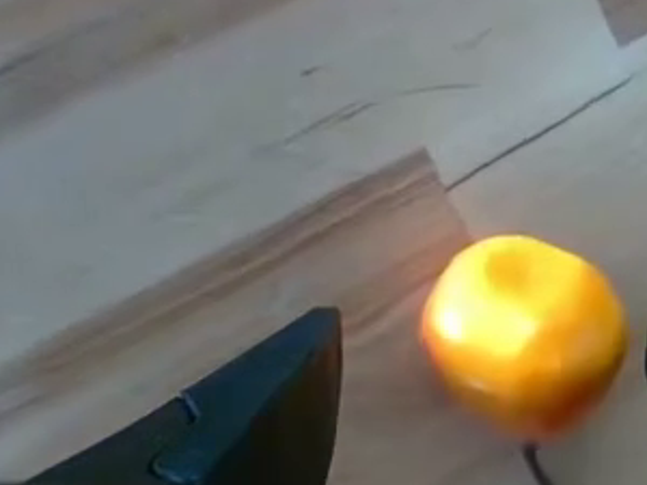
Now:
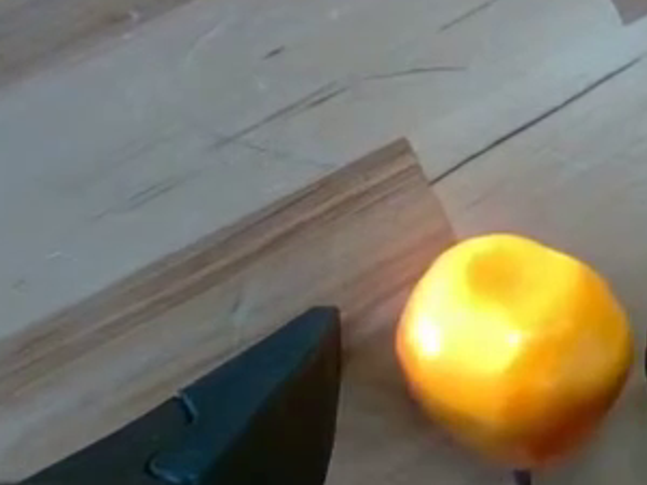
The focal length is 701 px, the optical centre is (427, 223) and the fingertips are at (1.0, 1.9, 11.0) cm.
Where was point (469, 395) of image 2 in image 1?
[486, 375]
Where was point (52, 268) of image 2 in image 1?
[107, 266]
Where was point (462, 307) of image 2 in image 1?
[480, 299]
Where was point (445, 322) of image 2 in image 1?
[465, 312]
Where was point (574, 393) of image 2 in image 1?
[579, 373]
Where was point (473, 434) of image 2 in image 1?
[490, 409]
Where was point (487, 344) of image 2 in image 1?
[503, 331]
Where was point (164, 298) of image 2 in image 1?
[208, 293]
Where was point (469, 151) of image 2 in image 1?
[481, 161]
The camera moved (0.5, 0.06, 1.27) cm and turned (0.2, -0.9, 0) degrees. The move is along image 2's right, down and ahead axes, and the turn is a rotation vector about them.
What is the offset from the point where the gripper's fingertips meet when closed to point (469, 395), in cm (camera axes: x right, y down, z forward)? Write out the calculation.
In image 1: (486, 375)
Lens distortion: small
Without the rotation = (486, 375) rotated by (-0.2, 0.9, 0) degrees = (497, 378)
Shift in x = 497 − 469 = 28 px
Pixels from centre = 497 − 427 = 70 px
Depth = (focal length × move right − pixels from centre × move ahead) / shift = (701 × 0.5 − 70 × 1.27) / 28 = (350.5 − 88.9) / 28 = 261.6 / 28 = 9.3 cm
Right of the camera = (x − centre x) × depth / focal length = (469 − 427) × 9.3 / 701 = 0.6 cm
Down from the camera = (y − centre y) × depth / focal length = (395 − 223) × 9.3 / 701 = 2.3 cm
From the fingertips = (right, down, depth) − fingertips = (0.6, 2.3, 9.3) − (1.0, 1.9, 11.0) = (-0.4, 0.4, -1.7) cm
Between the fingers? yes
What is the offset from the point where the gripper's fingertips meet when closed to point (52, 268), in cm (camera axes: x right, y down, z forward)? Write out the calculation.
In image 1: (107, 266)
Lens distortion: small
Without the rotation = (107, 266) rotated by (-0.2, 0.9, 0) degrees = (120, 268)
Shift in x = 120 − 52 = 68 px
Pixels from centre = 120 − 427 = -307 px
Depth = (focal length × move right − pixels from centre × move ahead) / shift = (701 × 0.5 − (-307) × 1.27) / 68 = (350.5 − (-389.89)) / 68 = 740.39 / 68 = 10.9 cm
Right of the camera = (x − centre x) × depth / focal length = (52 − 427) × 10.9 / 701 = -5.8 cm
Down from the camera = (y − centre y) × depth / focal length = (268 − 223) × 10.9 / 701 = 0.7 cm
From the fingertips = (right, down, depth) − fingertips = (-5.8, 0.7, 10.9) − (1.0, 1.9, 11.0) = (-6.8, -1.2, -0.1) cm
Between the fingers? no
